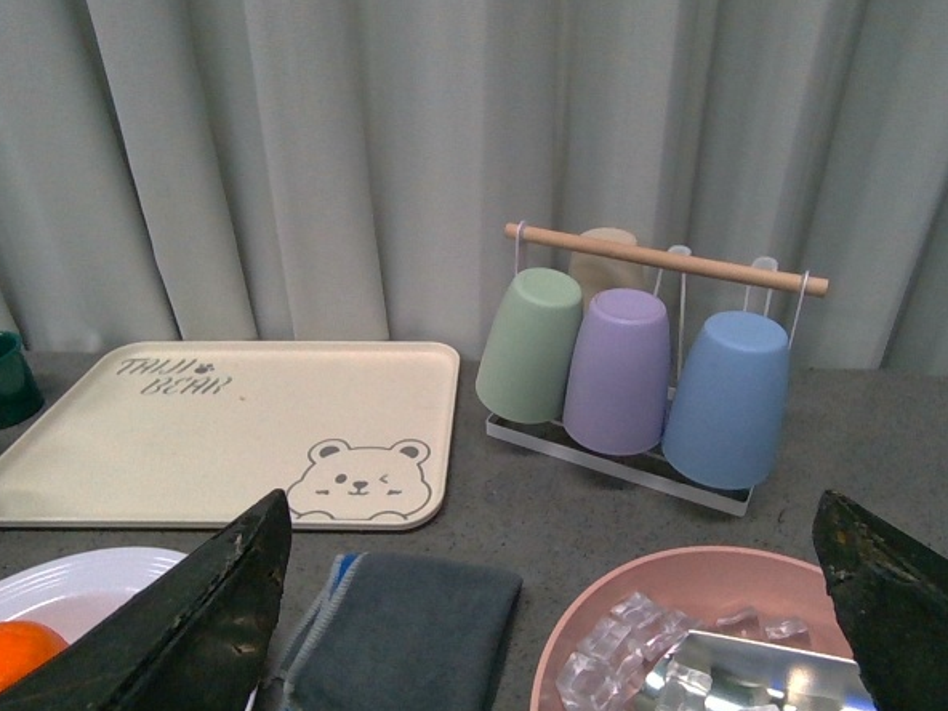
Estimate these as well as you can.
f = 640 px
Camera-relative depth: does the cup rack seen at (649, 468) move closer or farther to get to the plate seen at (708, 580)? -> closer
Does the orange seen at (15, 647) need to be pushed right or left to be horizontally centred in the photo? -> right
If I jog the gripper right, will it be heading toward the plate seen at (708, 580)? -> Yes
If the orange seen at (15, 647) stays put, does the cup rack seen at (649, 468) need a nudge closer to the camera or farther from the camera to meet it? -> closer
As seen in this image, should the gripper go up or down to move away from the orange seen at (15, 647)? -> up
